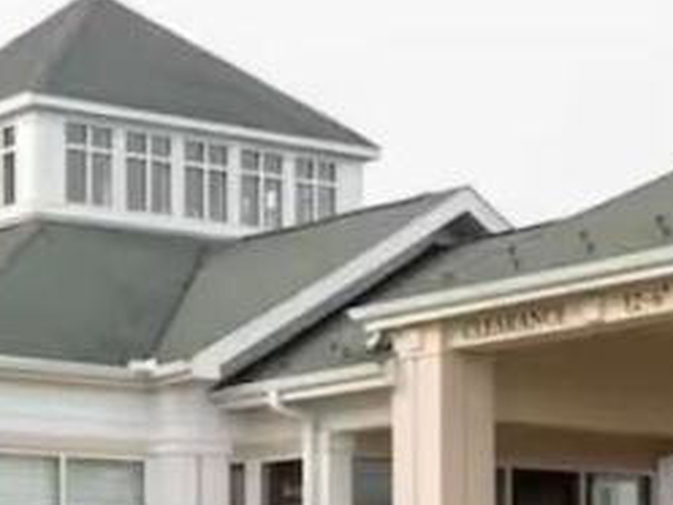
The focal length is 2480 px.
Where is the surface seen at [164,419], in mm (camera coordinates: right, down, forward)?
(-1945, 1884, 27952)

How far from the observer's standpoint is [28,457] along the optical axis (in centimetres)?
2708

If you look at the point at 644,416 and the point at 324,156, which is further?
the point at 324,156

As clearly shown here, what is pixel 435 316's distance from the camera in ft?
80.2

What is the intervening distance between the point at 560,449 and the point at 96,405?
5.44 m

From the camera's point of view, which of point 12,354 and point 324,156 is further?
point 324,156

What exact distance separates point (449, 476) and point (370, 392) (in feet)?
6.61

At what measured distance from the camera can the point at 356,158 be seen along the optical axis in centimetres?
3585

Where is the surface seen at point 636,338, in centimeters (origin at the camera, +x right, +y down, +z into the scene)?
(307, 88, 2570)

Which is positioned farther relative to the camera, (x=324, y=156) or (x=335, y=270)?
(x=324, y=156)

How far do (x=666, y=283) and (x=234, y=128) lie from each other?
512 inches

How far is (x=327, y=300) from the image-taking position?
28.9 metres

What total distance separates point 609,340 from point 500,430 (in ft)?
7.36

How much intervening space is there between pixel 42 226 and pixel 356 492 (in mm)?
6492

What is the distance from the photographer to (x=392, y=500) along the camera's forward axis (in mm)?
26587

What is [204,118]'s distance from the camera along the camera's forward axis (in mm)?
33877

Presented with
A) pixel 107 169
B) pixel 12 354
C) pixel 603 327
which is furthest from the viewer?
pixel 107 169

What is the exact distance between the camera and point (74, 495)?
27.4 meters

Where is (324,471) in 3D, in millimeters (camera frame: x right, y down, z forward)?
(-131, 2387, 27091)

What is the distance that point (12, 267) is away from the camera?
29.6 metres

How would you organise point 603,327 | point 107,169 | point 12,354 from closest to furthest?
point 603,327
point 12,354
point 107,169

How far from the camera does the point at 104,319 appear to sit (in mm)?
29046

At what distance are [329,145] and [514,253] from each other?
10825mm
